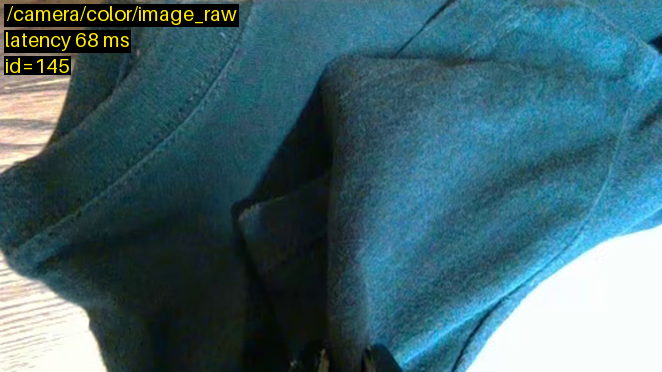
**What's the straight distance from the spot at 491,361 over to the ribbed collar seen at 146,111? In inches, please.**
My estimate is 10.9 inches.

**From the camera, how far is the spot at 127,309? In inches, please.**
Its depth is about 6.0 inches.

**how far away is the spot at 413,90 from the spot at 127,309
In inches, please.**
It's about 4.8 inches.

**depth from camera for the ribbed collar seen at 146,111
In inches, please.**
Close to 5.3 inches.

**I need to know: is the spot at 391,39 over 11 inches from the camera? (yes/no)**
no

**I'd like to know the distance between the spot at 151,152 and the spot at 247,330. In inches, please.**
I'd say 2.7 inches.

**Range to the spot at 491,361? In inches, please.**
It's 11.7 inches away.

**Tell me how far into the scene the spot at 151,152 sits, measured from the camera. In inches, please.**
Looks like 5.5 inches.

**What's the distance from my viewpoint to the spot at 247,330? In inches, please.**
I'd estimate 6.1 inches.

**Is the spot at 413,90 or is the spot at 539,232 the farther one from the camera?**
I think the spot at 539,232.

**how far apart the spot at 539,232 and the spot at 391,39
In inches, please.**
roughly 4.0 inches

